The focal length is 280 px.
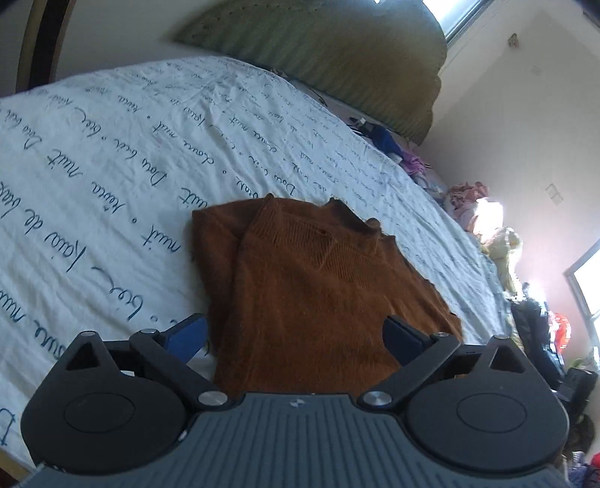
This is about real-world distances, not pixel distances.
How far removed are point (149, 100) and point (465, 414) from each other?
0.416 metres

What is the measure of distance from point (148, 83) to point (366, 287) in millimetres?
448

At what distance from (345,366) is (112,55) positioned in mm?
1087

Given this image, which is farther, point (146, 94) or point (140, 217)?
point (146, 94)

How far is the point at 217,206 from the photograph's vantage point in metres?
0.271

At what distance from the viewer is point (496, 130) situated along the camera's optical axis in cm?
176.6

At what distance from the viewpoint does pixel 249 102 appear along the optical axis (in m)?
0.464

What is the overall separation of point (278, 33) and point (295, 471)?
46.69 inches

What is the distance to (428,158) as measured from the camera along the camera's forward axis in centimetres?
225.7

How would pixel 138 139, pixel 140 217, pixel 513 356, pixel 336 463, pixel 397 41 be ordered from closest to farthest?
pixel 336 463, pixel 513 356, pixel 140 217, pixel 138 139, pixel 397 41

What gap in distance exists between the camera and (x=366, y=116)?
1.516 m

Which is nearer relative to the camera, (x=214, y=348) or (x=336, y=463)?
(x=336, y=463)

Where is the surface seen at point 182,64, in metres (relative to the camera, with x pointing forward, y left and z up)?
(0.466, 0.246, 0.402)

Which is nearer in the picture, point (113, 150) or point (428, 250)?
point (113, 150)

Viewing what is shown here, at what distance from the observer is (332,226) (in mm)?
384

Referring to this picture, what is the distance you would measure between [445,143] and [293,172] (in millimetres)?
2333

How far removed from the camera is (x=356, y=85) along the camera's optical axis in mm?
1280

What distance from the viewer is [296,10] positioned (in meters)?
0.768

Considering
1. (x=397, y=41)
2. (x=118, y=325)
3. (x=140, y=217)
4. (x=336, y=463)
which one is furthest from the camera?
(x=397, y=41)

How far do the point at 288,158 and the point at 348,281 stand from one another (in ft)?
0.747

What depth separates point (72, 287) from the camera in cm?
14.7

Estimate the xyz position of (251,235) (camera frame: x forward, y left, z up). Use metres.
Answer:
(0.275, 0.045, 0.016)

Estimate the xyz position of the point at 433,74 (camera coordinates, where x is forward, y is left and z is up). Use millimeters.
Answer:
(1432, -923, 1186)
